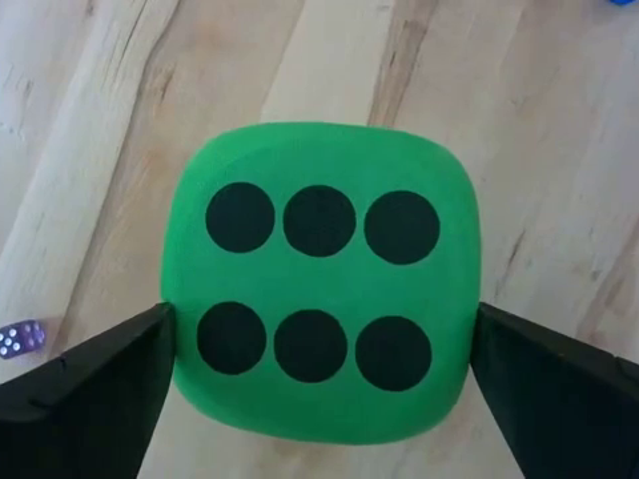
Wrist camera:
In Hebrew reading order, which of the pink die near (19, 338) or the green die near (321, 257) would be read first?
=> the green die
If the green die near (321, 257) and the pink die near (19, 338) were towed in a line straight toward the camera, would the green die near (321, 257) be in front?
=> yes
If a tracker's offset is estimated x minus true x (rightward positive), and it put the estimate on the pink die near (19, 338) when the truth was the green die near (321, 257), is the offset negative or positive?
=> negative
